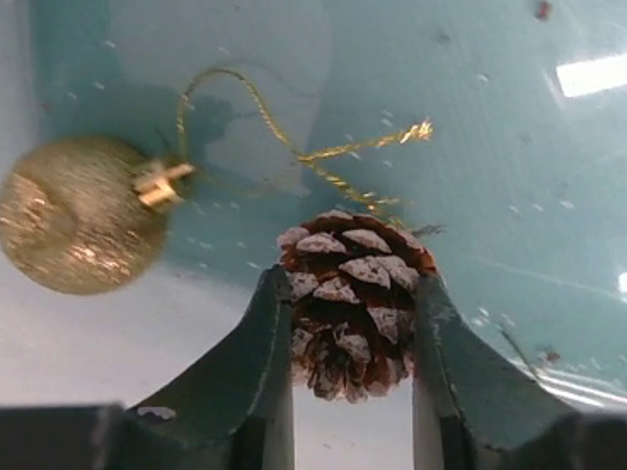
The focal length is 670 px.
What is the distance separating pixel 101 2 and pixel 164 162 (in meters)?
0.037

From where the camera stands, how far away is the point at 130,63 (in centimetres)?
15.6

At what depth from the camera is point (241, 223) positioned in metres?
0.178

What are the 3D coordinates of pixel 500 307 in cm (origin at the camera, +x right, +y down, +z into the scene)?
(5.1, 2.0, 18.0)

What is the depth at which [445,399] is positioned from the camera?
80 mm

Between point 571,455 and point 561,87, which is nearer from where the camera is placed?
point 571,455

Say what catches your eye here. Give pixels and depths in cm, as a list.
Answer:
- gold bauble (80, 215): 14.9 cm
- pine cone (353, 303): 13.5 cm

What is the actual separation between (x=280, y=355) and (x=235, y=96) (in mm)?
76

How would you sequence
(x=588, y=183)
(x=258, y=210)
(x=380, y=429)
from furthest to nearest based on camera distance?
(x=380, y=429) > (x=258, y=210) > (x=588, y=183)

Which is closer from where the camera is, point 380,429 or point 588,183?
point 588,183

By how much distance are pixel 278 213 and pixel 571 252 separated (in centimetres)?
7.6

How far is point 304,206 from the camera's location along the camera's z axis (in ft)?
0.561

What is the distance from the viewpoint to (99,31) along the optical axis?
15.3cm

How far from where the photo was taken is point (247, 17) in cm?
14.5

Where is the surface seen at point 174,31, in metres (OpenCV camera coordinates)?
(-0.031, -0.045, 0.150)

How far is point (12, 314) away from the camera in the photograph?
0.703 ft

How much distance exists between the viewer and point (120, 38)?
0.502 feet

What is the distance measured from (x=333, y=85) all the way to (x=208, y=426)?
9.6 centimetres
